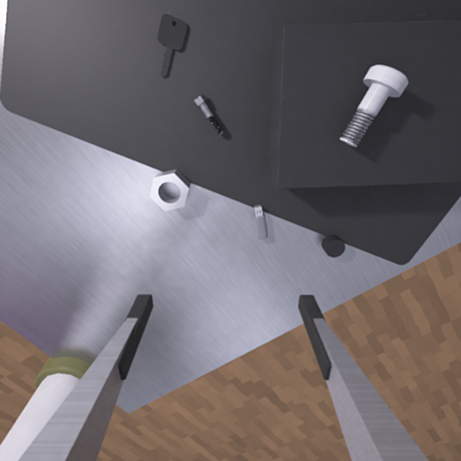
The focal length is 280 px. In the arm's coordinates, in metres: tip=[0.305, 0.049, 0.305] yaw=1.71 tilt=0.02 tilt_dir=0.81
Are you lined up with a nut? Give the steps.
Nut: pixel (162, 197)
Where the gripper would land: (224, 182)
Error right in the picture ≈ -0.069 m
Error up in the picture ≈ -0.015 m
Picture right, in the arm's axes = (cos(yaw), sin(yaw)) = (cos(1.71), sin(1.71)) = (-0.139, 0.990)
Picture up, in the arm's axes = (-sin(yaw), cos(yaw)) = (-0.990, -0.139)
Move = error right × picture right + error up × picture up = -0.069 × (-0.139, 0.990) + (-0.015) × (-0.990, -0.139) = (0.024, -0.066) m
Target = tip + move = (0.305, 0.049) + (0.024, -0.066) = (0.329, -0.017) m
Distance to move = √(0.024² + (-0.066)²) = 0.070 m
Lined up (within 0.02 m)? 0.070 ≥ 0.02, so no
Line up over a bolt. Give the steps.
Bolt: pixel (207, 113)
Where the gripper would land: (224, 182)
Error right in the picture ≈ -0.017 m
Error up in the picture ≈ 0.073 m
Picture right, in the arm's axes = (cos(yaw), sin(yaw)) = (cos(1.71), sin(1.71)) = (-0.139, 0.990)
Picture up, in the arm's axes = (-sin(yaw), cos(yaw)) = (-0.990, -0.139)
Move = error right × picture right + error up × picture up = -0.017 × (-0.139, 0.990) + 0.073 × (-0.990, -0.139) = (-0.070, -0.027) m
Target = tip + move = (0.305, 0.049) + (-0.070, -0.027) = (0.235, 0.022) m
Distance to move = √((-0.070)² + (-0.027)²) = 0.075 m
Lined up before the move (within 0.02 m)? 0.075 ≥ 0.02, so no
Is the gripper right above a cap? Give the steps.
Cap: pixel (333, 246)
Where the gripper would land: (224, 182)
Error right in the picture ≈ 0.135 m
Error up in the picture ≈ -0.074 m
Picture right, in the arm's axes = (cos(yaw), sin(yaw)) = (cos(1.71), sin(1.71)) = (-0.139, 0.990)
Picture up, in the arm's axes = (-sin(yaw), cos(yaw)) = (-0.990, -0.139)
Move = error right × picture right + error up × picture up = 0.135 × (-0.139, 0.990) + (-0.074) × (-0.990, -0.139) = (0.054, 0.144) m
Target = tip + move = (0.305, 0.049) + (0.054, 0.144) = (0.359, 0.193) m
Distance to move = √(0.054² + 0.144²) = 0.154 m
Lined up (within 0.02 m)? 0.154 ≥ 0.02, so no
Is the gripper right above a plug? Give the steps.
Plug: pixel (260, 223)
Where the gripper would land: (224, 182)
Error right in the picture ≈ 0.044 m
Error up in the picture ≈ -0.047 m
Picture right, in the arm's axes = (cos(yaw), sin(yaw)) = (cos(1.71), sin(1.71)) = (-0.139, 0.990)
Picture up, in the arm's axes = (-sin(yaw), cos(yaw)) = (-0.990, -0.139)
Move = error right × picture right + error up × picture up = 0.044 × (-0.139, 0.990) + (-0.047) × (-0.990, -0.139) = (0.040, 0.050) m
Target = tip + move = (0.305, 0.049) + (0.040, 0.050) = (0.345, 0.099) m
Distance to move = √(0.040² + 0.050²) = 0.064 m
Lined up (within 0.02 m)? 0.064 ≥ 0.02, so no
